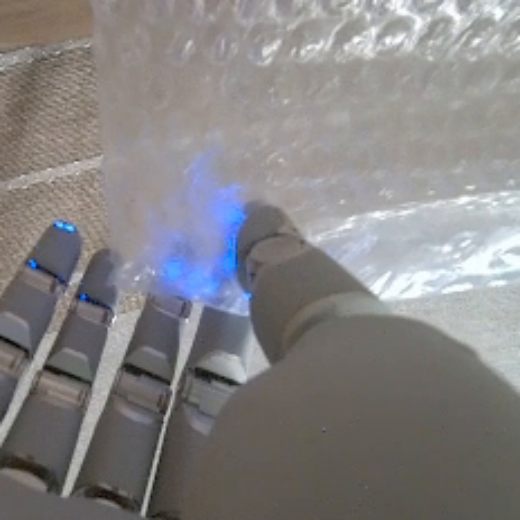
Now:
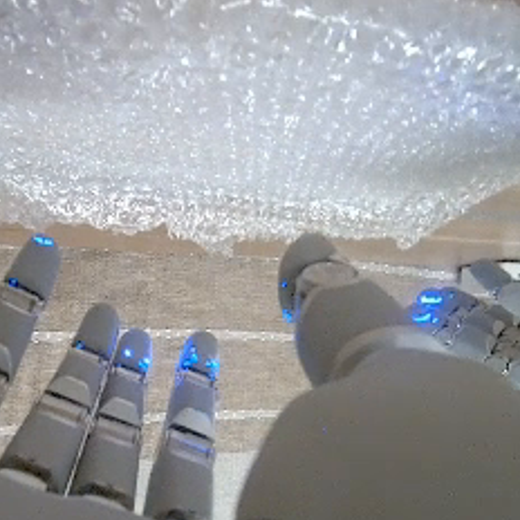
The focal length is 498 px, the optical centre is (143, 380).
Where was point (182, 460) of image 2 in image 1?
moved
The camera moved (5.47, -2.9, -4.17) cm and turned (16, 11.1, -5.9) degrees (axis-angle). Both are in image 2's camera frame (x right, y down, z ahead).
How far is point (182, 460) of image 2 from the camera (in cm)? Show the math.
Same point in image 1: it moved, so can't triangulate
Depth by eye ≈ 11.2 cm
